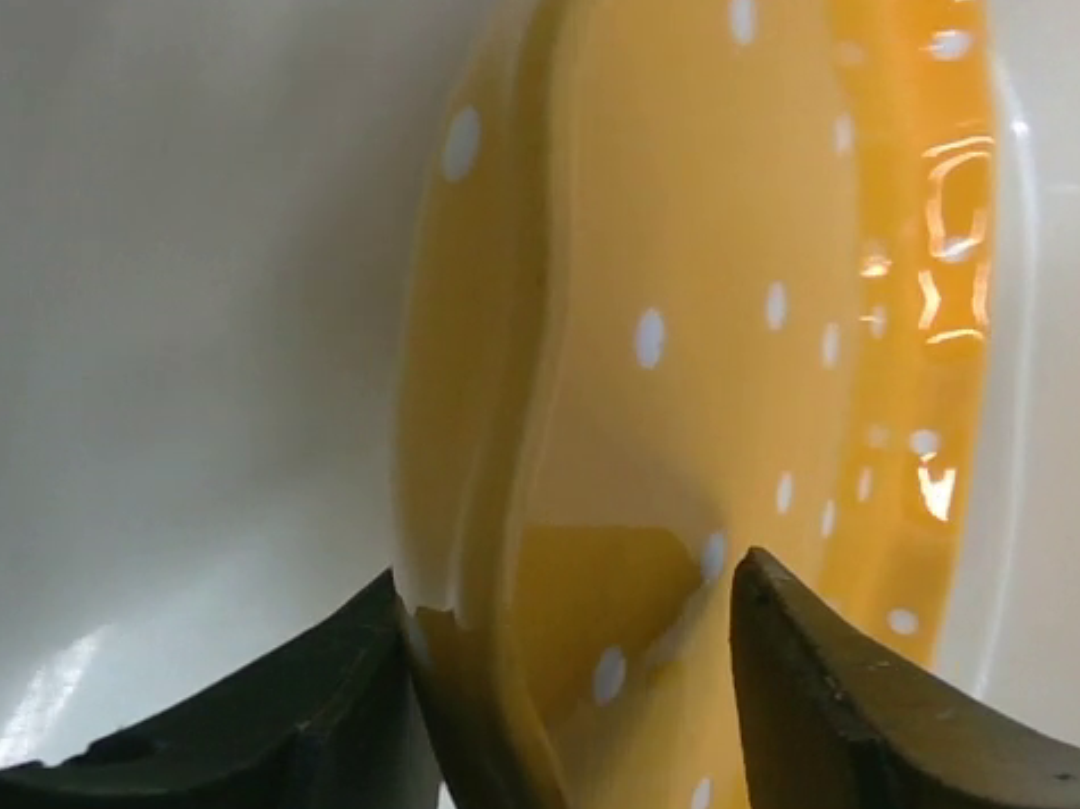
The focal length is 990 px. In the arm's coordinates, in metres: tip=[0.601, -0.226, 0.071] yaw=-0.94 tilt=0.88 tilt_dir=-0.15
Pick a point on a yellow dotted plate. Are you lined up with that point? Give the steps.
Yellow dotted plate: pixel (696, 339)
Going straight down, the gripper lands at: (589, 570)
Offset right in the picture ≈ 0.011 m
Offset up in the picture ≈ 0.035 m
Picture right, in the arm's axes = (cos(yaw), sin(yaw)) = (cos(-0.94), sin(-0.94)) = (0.590, -0.808)
Picture up, in the arm's axes = (-sin(yaw), cos(yaw)) = (0.808, 0.590)
Move = offset right × picture right + offset up × picture up = 0.011 × (0.590, -0.808) + 0.035 × (0.808, 0.590) = (0.035, 0.012) m
New position = tip + move = (0.601, -0.226) + (0.035, 0.012) = (0.636, -0.214) m
Length of the move = √(0.035² + 0.012²) = 0.037 m
Lined up (within 0.02 m)? 0.037 ≥ 0.02, so no
